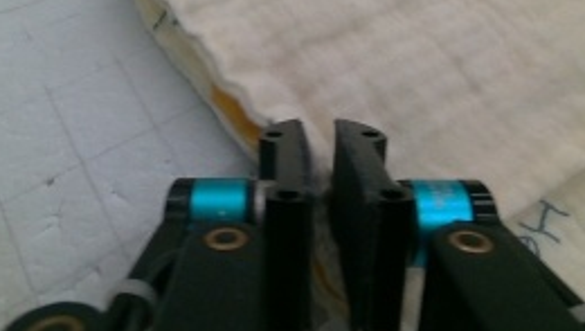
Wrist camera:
(1) Give the depth of the spot at [214, 82] relative to the camera. Measure in m. Return JSON.
Solution: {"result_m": 0.103}
(2) Compute the depth of the spot at [156, 124] in camera coordinates. Measure in m. Return JSON.
Solution: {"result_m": 0.121}
(3) Checking: how far is the spot at [214, 82] from the spot at [577, 163]? Measure in m. Return JSON.
Solution: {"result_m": 0.080}
